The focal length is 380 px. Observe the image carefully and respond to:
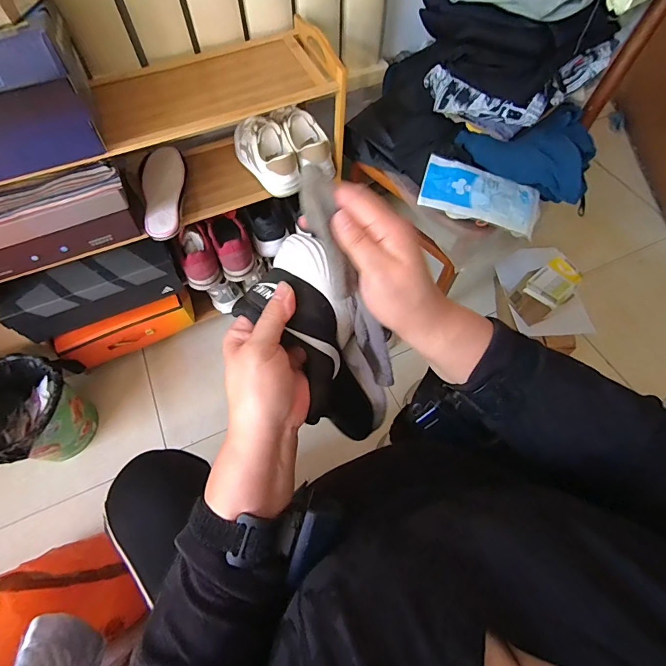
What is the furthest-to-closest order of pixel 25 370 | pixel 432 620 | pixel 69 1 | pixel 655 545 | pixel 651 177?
1. pixel 651 177
2. pixel 25 370
3. pixel 69 1
4. pixel 655 545
5. pixel 432 620

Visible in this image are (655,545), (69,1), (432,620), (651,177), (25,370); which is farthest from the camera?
(651,177)

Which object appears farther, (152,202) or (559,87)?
(152,202)

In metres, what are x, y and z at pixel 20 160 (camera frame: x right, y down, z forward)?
(-0.478, -0.263, 0.549)

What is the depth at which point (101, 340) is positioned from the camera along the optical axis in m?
0.972

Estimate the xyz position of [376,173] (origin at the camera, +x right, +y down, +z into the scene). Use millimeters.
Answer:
(98, -361, 849)

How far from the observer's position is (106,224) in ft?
2.293

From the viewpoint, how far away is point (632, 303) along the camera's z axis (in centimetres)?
113.4

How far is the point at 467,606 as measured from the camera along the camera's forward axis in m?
0.215

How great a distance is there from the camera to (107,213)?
0.679 m

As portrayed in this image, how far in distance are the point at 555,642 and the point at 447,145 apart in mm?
793

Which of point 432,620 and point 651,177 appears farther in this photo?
point 651,177

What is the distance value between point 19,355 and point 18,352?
16 millimetres

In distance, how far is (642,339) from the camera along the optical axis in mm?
1122

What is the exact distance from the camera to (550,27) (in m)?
0.576

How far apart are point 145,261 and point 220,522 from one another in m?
0.685

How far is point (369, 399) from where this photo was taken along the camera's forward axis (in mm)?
424

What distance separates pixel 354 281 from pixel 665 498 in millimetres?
252

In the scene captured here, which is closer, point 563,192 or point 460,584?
point 460,584

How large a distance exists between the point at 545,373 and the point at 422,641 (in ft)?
0.679

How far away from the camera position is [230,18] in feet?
2.351

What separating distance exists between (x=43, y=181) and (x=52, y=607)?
69.9 centimetres

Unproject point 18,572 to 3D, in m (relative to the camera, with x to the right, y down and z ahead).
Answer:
(-0.451, 0.341, 0.549)
